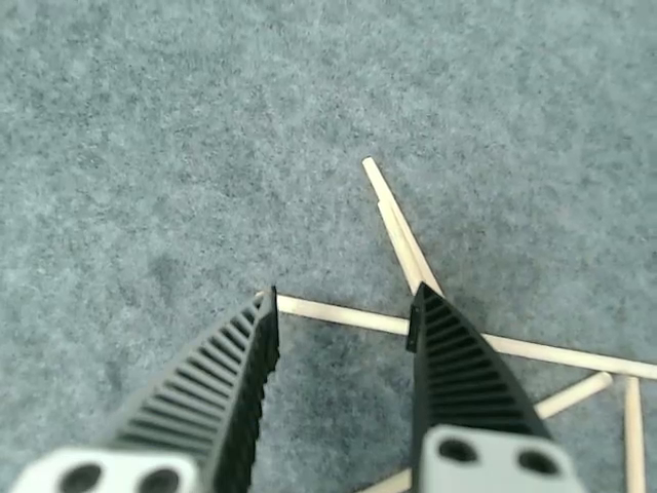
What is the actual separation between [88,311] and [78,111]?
0.244 ft

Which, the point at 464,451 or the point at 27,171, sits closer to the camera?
the point at 464,451

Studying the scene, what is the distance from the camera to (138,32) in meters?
0.183

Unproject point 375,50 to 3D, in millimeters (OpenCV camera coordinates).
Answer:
(21, -84, 198)

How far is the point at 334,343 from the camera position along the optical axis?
0.165 metres

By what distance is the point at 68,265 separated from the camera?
158mm

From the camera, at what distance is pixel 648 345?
0.185m

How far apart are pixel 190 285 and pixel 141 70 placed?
8.6cm

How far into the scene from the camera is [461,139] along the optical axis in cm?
19.4

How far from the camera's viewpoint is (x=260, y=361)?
0.110 metres

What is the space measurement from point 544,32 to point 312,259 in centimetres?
15.5

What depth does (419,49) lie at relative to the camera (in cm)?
20.2

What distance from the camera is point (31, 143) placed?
6.54 inches

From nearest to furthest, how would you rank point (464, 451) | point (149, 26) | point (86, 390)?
1. point (464, 451)
2. point (86, 390)
3. point (149, 26)

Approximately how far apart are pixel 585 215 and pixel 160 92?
179 millimetres

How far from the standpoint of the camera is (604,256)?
0.629 ft

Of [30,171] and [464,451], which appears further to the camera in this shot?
[30,171]

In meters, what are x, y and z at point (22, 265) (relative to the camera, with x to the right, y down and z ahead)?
(-0.102, 0.006, 0.156)

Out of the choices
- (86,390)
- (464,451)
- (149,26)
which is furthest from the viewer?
(149,26)

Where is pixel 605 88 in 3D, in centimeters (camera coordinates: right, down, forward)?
(12.8, -7.3, 21.3)

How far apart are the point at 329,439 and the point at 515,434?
9.2cm

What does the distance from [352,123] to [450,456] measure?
5.62 inches
